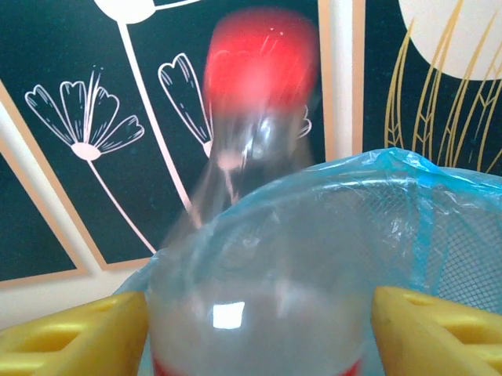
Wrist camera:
**Question:** If the robot turns its camera a little to the left, does the light-blue bag at (354, 201) move toward the middle of the view?
**Answer:** no

**Question:** If the light-blue bag at (354, 201) were pushed sideways toward the image's nearest edge, would it go right or left?
**Answer:** right

